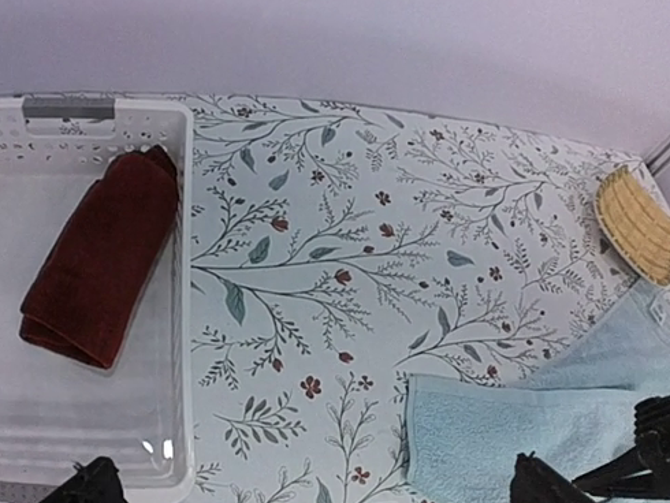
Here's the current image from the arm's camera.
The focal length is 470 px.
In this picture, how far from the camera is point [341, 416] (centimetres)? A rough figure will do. 35 cm
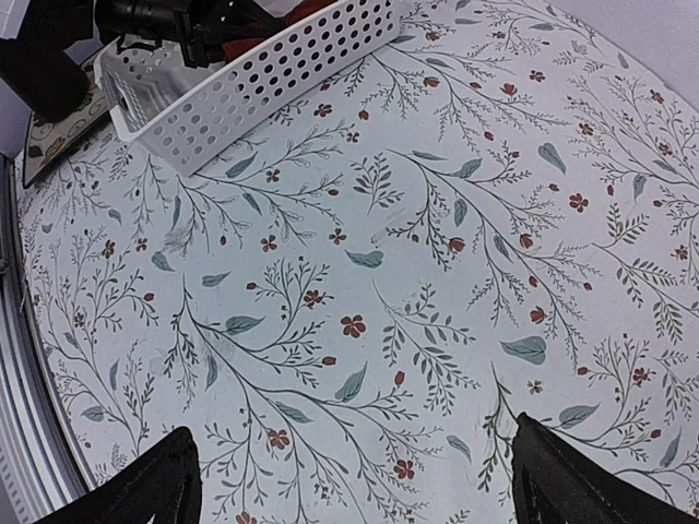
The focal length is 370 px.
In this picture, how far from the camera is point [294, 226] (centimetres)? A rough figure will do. 29 cm
